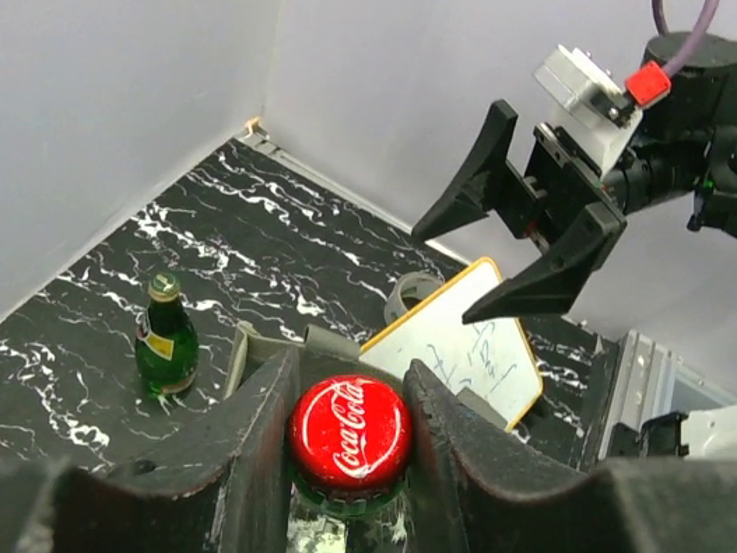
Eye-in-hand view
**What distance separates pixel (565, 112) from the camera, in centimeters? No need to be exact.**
37 centimeters

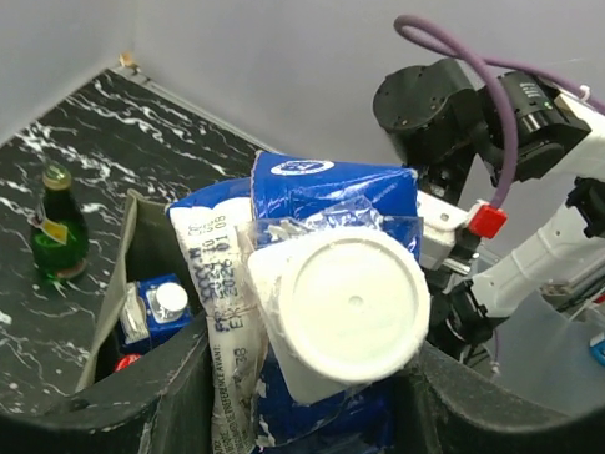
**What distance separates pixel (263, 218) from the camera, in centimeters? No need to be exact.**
11 centimeters

